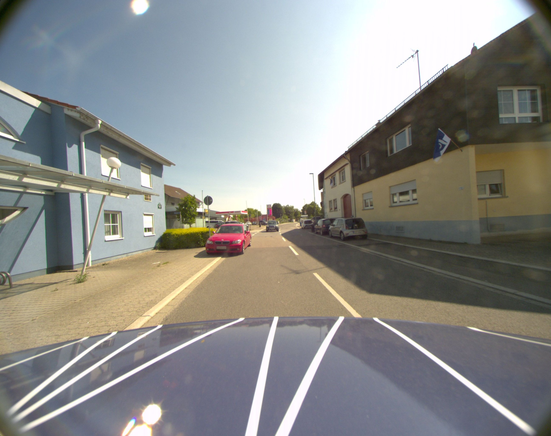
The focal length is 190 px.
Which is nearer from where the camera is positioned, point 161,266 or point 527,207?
point 161,266

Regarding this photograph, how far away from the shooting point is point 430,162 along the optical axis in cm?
974

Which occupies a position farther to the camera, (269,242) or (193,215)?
(193,215)

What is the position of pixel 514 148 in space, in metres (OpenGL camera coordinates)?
(10.16, 3.05, -8.25)

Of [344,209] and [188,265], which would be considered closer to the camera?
[188,265]

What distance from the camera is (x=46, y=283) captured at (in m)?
5.92

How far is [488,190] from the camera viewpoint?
9.61 metres

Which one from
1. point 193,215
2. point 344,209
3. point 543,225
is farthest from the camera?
point 193,215

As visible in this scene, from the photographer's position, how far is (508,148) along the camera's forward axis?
27.1 ft

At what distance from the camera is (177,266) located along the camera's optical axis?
24.6ft

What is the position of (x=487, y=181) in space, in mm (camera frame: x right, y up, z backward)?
(10470, 1916, -9582)

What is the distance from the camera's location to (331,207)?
24.2 metres

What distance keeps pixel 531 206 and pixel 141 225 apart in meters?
19.6

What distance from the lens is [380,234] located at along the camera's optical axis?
13989 mm

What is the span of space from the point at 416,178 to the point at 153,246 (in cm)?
1548

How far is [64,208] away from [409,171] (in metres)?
15.8

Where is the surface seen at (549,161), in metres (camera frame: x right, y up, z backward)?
(13.05, 2.78, -9.24)

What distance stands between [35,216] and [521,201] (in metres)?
19.8

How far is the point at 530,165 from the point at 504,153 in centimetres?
167

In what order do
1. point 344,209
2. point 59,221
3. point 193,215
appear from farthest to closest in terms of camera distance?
point 193,215 > point 344,209 > point 59,221

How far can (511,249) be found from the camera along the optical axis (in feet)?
24.1

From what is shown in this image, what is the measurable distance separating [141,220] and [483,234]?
17.5 meters

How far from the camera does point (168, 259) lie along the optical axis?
8.89 m
